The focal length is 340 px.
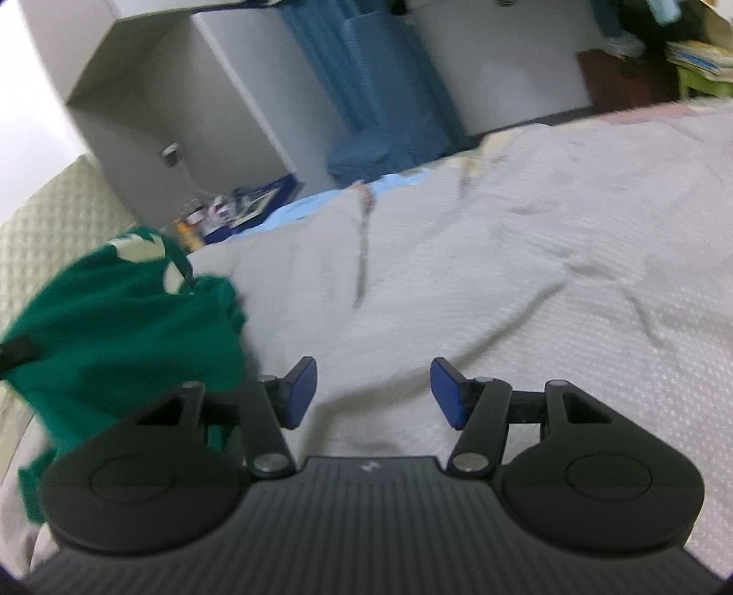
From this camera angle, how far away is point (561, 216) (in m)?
0.251

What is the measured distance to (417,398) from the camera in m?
0.195

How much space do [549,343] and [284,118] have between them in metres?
1.379

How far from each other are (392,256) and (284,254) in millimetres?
205

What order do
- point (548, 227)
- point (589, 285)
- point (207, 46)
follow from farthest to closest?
point (207, 46) → point (548, 227) → point (589, 285)

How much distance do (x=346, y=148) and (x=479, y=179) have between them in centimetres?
129.2

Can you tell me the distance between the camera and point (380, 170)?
1.307 meters

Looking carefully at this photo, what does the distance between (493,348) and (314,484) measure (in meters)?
0.172

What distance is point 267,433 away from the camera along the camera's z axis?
0.215 ft

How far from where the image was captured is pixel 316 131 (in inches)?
57.60

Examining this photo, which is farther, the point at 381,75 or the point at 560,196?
the point at 381,75

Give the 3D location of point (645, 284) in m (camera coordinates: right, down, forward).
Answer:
(0.179, -0.004, 0.170)

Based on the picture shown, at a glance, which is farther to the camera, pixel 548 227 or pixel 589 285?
pixel 548 227

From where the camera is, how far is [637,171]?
0.241m

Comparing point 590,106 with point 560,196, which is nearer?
point 560,196

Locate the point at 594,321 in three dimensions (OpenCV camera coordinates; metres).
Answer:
(0.139, 0.020, 0.180)

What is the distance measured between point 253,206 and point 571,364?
112.7cm

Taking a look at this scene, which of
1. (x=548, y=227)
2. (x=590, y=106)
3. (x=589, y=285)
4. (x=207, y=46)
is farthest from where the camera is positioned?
(x=590, y=106)

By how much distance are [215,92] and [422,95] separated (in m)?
0.839

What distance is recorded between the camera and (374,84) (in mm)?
1064

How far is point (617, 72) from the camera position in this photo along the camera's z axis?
1004 millimetres

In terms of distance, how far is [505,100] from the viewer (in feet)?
5.376

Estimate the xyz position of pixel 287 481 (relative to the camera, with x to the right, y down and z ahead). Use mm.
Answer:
(-15, 33, 51)
